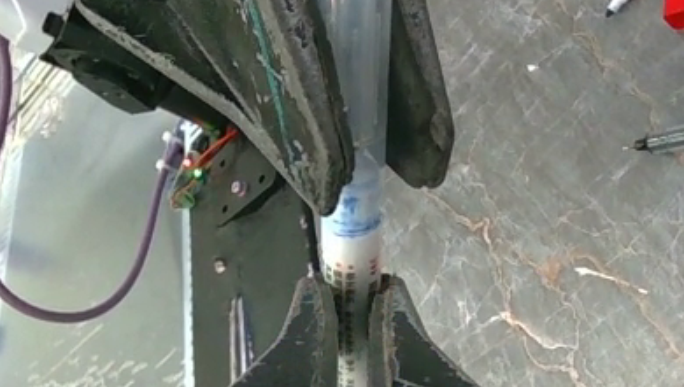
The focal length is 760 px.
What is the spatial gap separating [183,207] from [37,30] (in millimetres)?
169

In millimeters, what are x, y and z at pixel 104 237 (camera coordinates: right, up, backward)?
(-207, -39, -670)

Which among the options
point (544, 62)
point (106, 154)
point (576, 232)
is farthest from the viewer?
point (106, 154)

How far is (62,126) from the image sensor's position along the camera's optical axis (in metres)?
0.859

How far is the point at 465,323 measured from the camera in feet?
1.128

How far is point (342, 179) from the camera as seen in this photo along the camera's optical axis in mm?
113

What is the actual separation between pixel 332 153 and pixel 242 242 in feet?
1.294

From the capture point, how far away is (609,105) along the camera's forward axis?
1.067 ft

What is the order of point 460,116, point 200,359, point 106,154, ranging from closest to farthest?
point 460,116
point 200,359
point 106,154

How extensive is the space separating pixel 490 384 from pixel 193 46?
0.751 feet

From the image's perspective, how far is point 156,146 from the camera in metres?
0.650

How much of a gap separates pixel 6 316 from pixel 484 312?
60.8cm

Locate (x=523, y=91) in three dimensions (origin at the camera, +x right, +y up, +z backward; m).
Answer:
(0.089, 0.049, -0.367)

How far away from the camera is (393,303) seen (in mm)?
127

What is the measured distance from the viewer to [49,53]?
1.524 ft

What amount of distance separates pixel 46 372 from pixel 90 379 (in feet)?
0.303

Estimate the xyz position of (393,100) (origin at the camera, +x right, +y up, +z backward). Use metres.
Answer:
(0.008, 0.014, -0.118)

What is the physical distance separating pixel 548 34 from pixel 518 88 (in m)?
0.030

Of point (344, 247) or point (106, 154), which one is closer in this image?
point (344, 247)

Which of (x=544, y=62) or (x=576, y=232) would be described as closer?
(x=576, y=232)

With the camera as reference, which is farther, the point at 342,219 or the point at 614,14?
the point at 614,14

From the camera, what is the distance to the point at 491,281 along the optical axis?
0.341m

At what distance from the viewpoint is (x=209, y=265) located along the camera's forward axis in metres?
0.518
